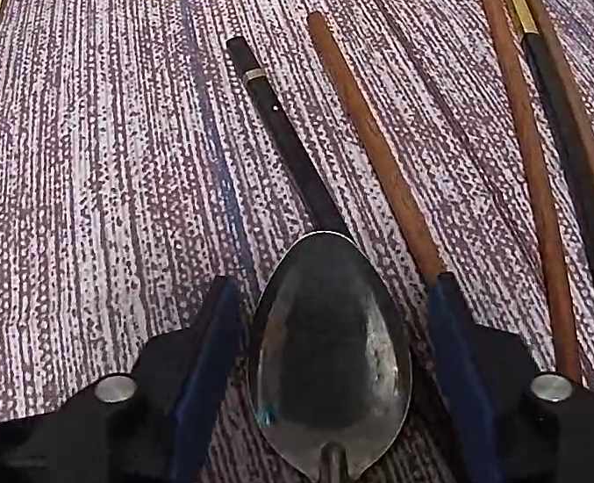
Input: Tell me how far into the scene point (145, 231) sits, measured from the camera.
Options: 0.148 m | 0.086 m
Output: 0.148 m
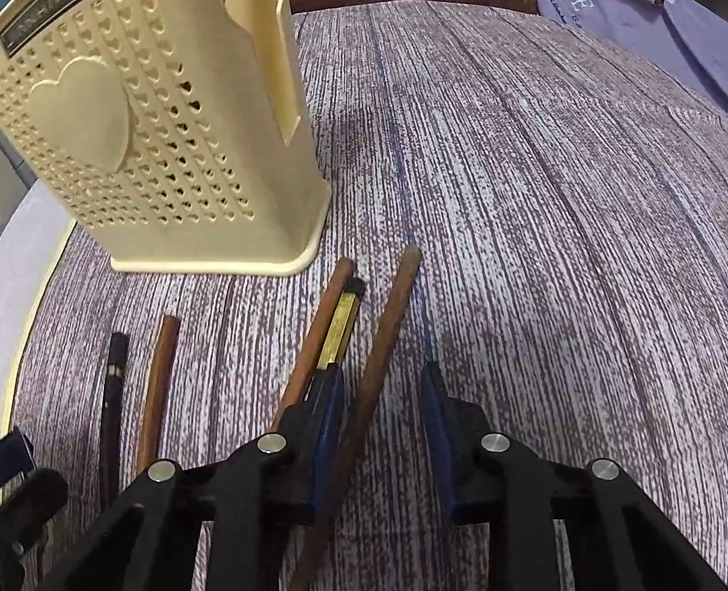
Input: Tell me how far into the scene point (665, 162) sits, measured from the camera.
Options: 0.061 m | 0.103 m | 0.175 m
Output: 0.175 m
